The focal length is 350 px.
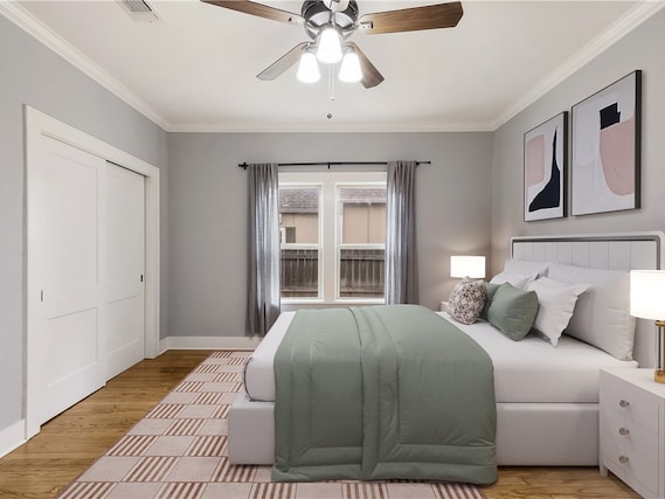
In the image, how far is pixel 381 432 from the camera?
6.07 feet

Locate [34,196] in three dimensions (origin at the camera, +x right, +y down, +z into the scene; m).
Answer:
(-1.97, -0.35, 2.30)

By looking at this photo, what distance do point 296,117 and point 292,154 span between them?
0.46m

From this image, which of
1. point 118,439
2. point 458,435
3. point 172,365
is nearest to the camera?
point 458,435

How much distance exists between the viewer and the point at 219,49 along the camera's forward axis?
258 centimetres

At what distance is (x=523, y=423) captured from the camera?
1.95 meters

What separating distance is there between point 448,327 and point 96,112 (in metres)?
3.26

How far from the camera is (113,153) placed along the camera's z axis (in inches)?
124

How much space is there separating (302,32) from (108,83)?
183 centimetres

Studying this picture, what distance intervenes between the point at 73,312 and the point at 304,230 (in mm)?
2540

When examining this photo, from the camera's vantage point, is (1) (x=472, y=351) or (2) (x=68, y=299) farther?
(2) (x=68, y=299)

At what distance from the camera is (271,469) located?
76.1 inches

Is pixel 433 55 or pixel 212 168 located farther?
pixel 212 168

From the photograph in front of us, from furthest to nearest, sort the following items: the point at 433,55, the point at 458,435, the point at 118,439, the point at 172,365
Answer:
the point at 172,365
the point at 433,55
the point at 118,439
the point at 458,435

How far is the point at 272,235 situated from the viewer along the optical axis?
4188mm

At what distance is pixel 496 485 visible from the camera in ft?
6.08

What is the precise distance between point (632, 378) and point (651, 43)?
1.92 meters

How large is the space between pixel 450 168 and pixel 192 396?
143 inches

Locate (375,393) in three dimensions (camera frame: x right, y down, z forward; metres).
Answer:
(0.23, 0.76, 1.86)

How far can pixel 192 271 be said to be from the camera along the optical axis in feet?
13.9

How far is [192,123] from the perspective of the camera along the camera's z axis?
4150 millimetres

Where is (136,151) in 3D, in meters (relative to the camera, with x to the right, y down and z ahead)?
(-1.98, -0.99, 3.53)

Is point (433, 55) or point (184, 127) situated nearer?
point (433, 55)
